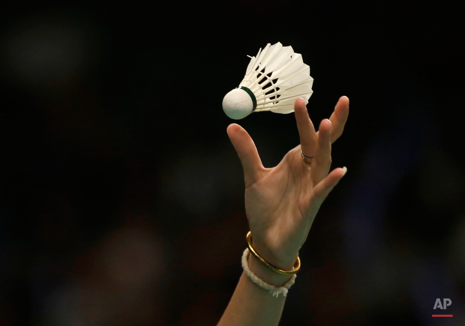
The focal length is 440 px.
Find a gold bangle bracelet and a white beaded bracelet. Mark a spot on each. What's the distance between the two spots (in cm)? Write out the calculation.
Gold bangle bracelet: at (270, 265), depth ≈ 36.0 cm
White beaded bracelet: at (261, 282), depth ≈ 36.0 cm
Offset in the image plane ≈ 1.5 cm
Depth offset = 36.0 - 36.0 = 0.0 cm
Distance = sqrt(offset in the image plane^2 + depth offset^2) = sqrt(1.5^2 + 0.0^2) = 1.5 cm
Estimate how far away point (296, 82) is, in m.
0.39
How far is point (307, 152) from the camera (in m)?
0.35
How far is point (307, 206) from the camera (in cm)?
33.6
